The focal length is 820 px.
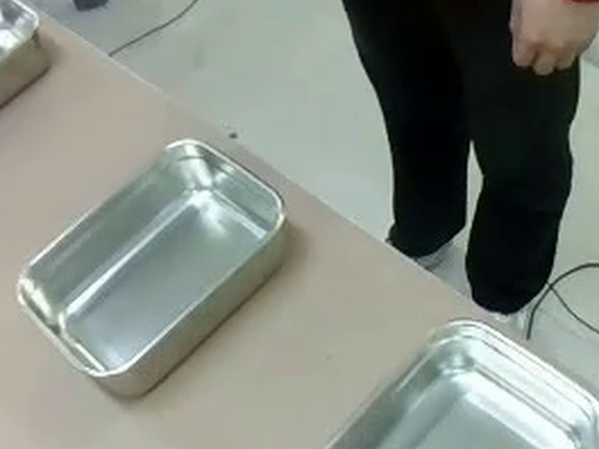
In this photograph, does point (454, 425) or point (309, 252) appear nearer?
point (454, 425)

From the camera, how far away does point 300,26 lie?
2.146 meters

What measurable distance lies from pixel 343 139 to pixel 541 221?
71.9 centimetres

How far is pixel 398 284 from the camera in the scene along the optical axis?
0.589m

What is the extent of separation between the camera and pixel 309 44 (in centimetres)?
209.5

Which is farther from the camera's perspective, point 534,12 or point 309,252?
point 534,12

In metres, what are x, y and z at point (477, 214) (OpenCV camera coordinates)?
(0.289, -0.018, 1.318)

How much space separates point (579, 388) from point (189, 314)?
25.6 centimetres

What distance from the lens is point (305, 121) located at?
1935 mm

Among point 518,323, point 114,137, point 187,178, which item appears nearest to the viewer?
point 187,178

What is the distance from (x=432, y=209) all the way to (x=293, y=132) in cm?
55.6

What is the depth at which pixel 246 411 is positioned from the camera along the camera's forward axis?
0.551m

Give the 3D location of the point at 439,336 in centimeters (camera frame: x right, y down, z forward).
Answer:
(8.6, 7.0, 50.1)

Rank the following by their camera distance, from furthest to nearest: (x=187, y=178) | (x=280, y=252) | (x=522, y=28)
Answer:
(x=522, y=28) → (x=187, y=178) → (x=280, y=252)

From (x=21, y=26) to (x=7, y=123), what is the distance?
0.380 feet

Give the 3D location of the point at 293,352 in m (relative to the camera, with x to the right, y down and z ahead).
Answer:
(-0.005, 0.090, 0.571)

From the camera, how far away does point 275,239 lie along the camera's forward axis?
0.574m

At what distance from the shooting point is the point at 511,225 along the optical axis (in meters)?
1.260

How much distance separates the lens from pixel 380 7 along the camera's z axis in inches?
40.76

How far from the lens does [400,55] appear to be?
3.658 ft

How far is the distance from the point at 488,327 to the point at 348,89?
1.523 m

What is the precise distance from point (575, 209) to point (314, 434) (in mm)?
1268

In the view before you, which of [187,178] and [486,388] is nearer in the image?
[486,388]
